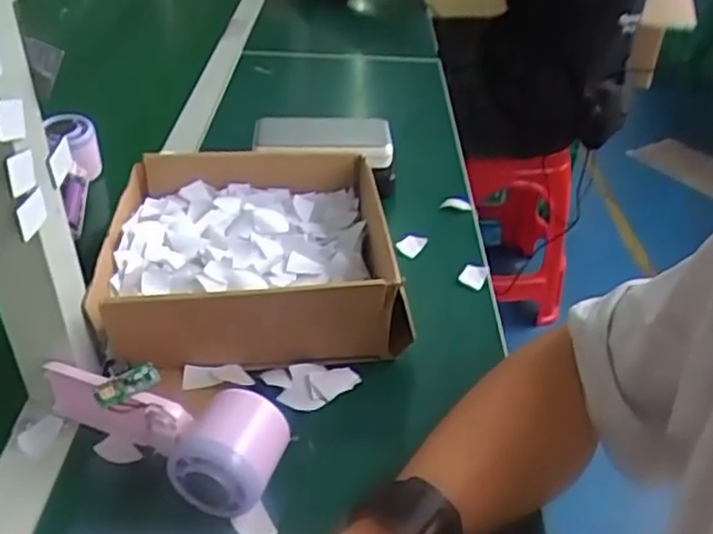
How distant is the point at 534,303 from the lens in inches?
65.36

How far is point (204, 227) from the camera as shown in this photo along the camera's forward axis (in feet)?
1.96

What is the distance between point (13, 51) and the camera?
369 mm

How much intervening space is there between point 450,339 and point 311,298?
133mm

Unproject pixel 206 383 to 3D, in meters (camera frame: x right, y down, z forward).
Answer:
(-0.108, 0.084, 0.508)

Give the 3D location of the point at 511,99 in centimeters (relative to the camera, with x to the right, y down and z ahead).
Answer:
(28.2, -30.5, 128.5)

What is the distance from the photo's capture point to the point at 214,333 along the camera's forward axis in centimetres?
48.9

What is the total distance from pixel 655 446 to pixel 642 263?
5.519 ft

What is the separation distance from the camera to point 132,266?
1.740ft

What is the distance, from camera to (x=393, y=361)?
1.729ft

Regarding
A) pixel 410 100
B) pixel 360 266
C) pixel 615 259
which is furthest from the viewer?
pixel 615 259

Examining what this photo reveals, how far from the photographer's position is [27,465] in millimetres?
438

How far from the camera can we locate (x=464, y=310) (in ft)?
1.94

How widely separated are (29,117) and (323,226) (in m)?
0.29

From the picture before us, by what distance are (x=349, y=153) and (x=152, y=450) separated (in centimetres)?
33.6

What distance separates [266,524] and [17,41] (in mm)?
301

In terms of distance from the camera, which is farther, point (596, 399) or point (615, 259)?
point (615, 259)

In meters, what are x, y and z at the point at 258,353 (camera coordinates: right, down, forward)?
(-0.070, 0.062, 0.507)

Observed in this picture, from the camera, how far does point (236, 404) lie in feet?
1.40

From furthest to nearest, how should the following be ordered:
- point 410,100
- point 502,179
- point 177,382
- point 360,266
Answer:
point 502,179, point 410,100, point 360,266, point 177,382

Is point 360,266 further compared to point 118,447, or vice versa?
point 360,266

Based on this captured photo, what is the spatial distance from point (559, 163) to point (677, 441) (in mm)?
1257

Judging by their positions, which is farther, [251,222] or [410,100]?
[410,100]
